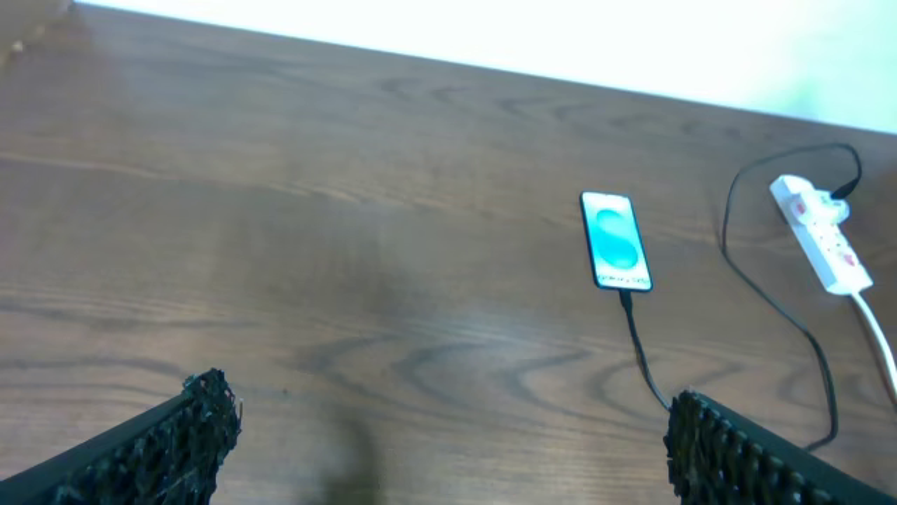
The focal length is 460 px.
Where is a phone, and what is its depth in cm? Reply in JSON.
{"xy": [621, 272], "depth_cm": 57.5}
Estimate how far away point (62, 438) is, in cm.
38.7
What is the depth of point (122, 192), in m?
0.534
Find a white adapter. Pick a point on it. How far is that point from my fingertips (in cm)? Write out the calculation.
Where the fingertips would meet: at (446, 414), depth ≈ 9.5 cm
White adapter: at (815, 212), depth ≈ 65.0 cm
Ahead = object depth - fingertip depth = 65.0 - 9.5 = 55.5 cm
Right of the fingertips ≈ 52.5 cm
Down from the fingertips ≈ -9.2 cm
Distance = sqrt(ahead^2 + right^2 + down^2) = sqrt(55.5^2 + 52.5^2 + (-9.2)^2) = 76.9 cm
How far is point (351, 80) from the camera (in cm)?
72.1
